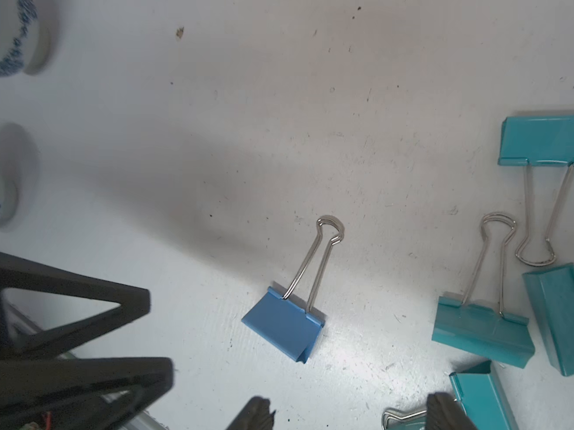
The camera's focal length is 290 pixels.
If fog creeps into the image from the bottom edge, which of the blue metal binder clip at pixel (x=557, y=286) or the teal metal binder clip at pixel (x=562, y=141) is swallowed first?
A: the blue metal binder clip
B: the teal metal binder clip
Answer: A
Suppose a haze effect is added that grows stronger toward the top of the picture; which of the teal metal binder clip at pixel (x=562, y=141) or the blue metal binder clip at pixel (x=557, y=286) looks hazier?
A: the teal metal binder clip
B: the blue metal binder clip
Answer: A
